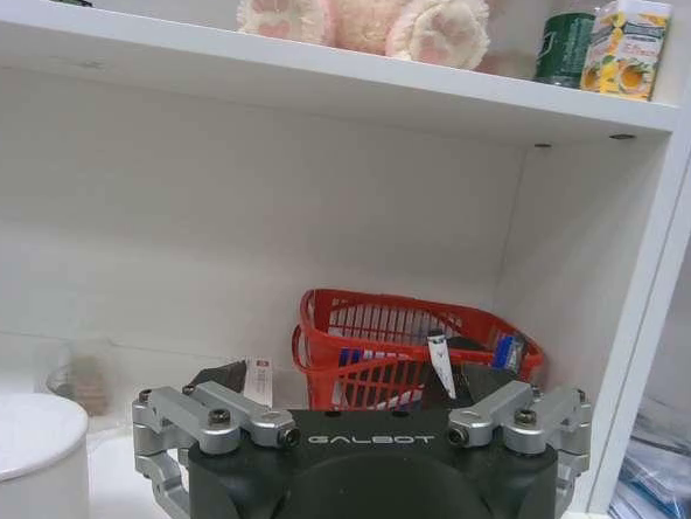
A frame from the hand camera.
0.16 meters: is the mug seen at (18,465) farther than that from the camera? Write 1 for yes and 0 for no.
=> 1
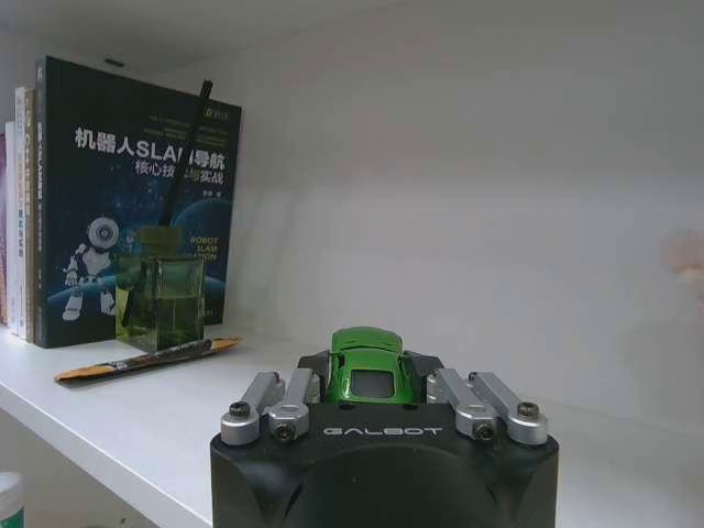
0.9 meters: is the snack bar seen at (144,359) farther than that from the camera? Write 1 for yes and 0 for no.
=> 0
